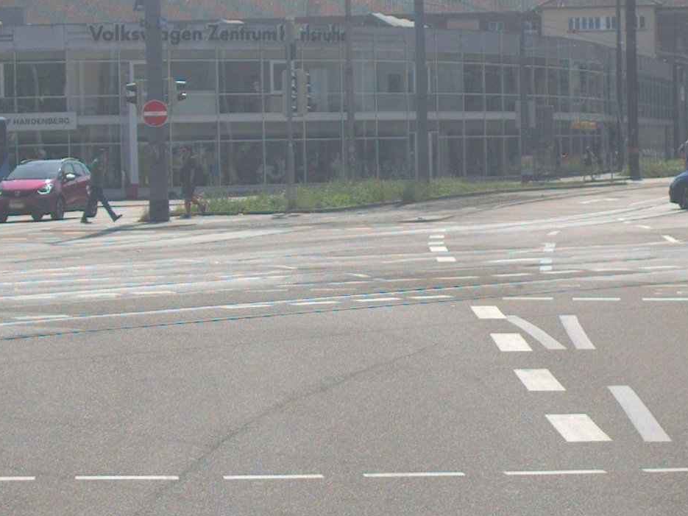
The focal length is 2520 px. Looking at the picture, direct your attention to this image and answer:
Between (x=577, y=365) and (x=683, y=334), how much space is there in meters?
2.43

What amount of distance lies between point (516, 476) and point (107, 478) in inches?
78.7

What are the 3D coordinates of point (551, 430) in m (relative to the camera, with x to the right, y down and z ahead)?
(1.20, 0.99, 14.59)

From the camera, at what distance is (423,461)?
13086mm

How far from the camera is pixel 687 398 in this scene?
16.4 m

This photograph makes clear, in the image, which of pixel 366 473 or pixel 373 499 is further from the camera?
pixel 366 473

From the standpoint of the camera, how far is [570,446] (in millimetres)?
13892

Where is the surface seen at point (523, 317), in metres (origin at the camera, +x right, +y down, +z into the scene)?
(1.61, 0.53, 22.61)

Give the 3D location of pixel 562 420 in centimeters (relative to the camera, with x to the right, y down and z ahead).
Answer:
(129, 95, 1497)

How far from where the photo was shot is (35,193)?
206 ft

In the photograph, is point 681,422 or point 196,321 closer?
point 681,422

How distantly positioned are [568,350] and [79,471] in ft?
25.6

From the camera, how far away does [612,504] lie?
11505 millimetres

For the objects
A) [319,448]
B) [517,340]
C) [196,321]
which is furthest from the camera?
[196,321]

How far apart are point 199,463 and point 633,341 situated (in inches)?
319

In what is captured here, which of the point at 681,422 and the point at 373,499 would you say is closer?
the point at 373,499

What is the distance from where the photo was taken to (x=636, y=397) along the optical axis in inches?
643

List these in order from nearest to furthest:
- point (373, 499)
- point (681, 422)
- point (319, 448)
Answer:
point (373, 499), point (319, 448), point (681, 422)

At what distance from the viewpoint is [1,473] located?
12.6 metres

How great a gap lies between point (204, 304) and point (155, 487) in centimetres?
1307

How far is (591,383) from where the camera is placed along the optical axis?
17.4m

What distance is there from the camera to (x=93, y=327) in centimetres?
2179

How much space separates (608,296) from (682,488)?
13271 mm
